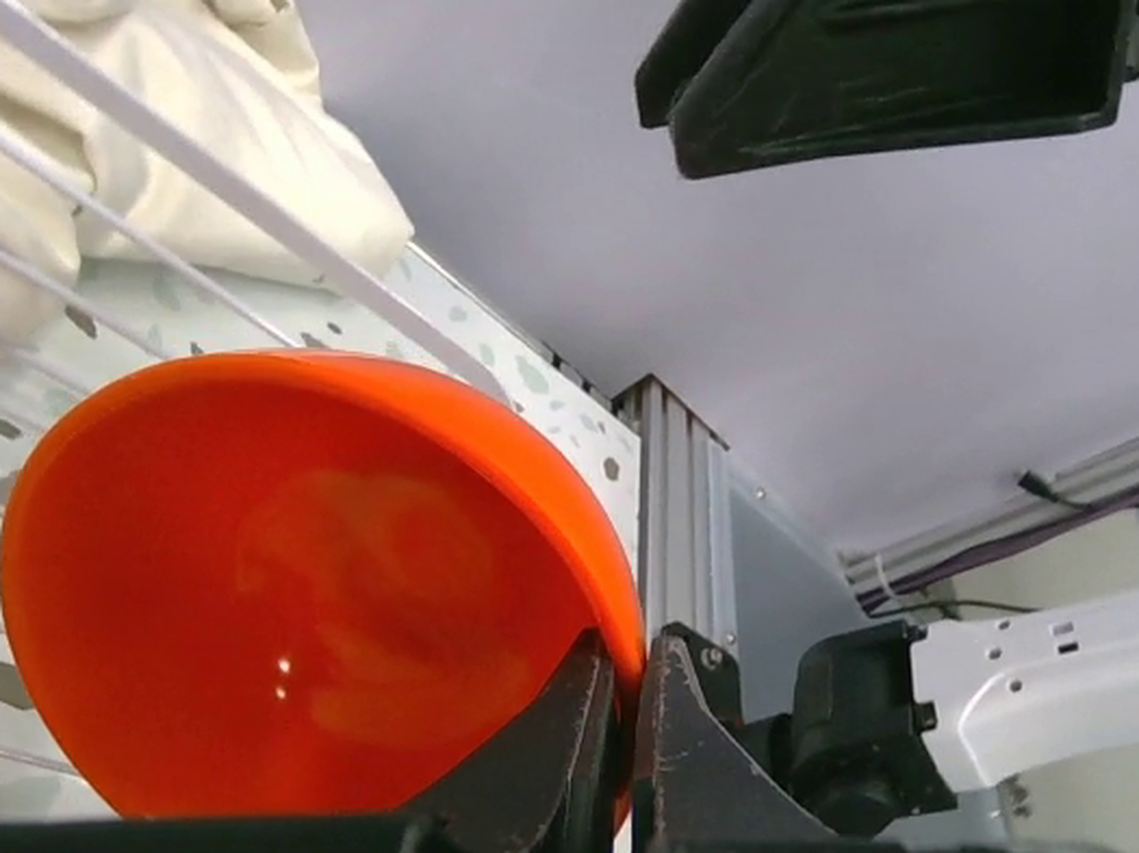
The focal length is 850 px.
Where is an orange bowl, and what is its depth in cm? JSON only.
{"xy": [298, 574], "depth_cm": 16.8}
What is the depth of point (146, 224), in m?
0.285
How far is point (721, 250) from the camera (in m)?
0.539
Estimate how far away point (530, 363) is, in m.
0.517
